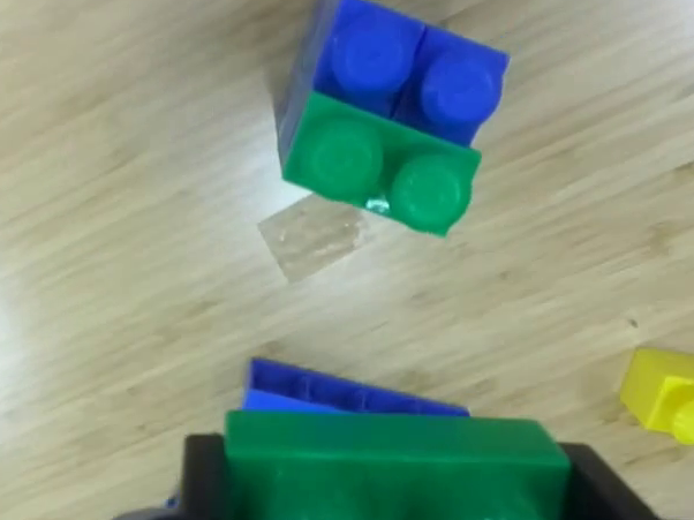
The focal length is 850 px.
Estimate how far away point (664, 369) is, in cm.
43.8
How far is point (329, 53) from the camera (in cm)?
29.4
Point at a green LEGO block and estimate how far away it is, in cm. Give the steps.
Location: (367, 161)
Edge pixels: (294, 135), (470, 199)
Span in the image = √((470 - 294)² + (199 - 135)²) = 187 px
Real span ≈ 6.2 cm
Depth = focal length × real span / span in the image = 850 × 6.2 / 187 = 28.2 cm
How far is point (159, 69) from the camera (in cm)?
41.4
